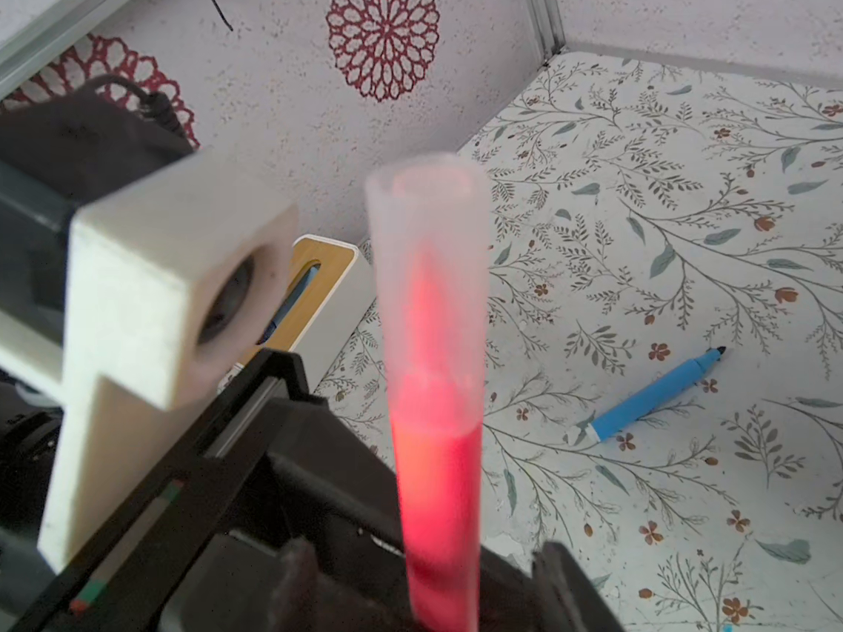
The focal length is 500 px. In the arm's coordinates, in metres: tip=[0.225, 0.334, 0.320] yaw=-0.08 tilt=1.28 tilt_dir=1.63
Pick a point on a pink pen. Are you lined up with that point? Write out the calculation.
Pink pen: at (438, 493)
Spot straight below the gripper: (425, 573)
Offset right in the image ≈ 0.013 m
Offset up in the image ≈ 0.003 m
Image right, in the arm's axes = (cos(yaw), sin(yaw)) = (cos(-0.08), sin(-0.08)) = (0.997, -0.080)
Image up, in the arm's axes = (-sin(yaw), cos(yaw)) = (0.080, 0.997)
Move = offset right × image right + offset up × image up = 0.013 × (0.997, -0.080) + 0.003 × (0.080, 0.997) = (0.013, 0.002) m
Goal = tip + move = (0.225, 0.334) + (0.013, 0.002) = (0.238, 0.336) m
Length of the move = √(0.013² + 0.002²) = 0.013 m
Lined up (within 0.02 m)? 0.013 < 0.02, so yes
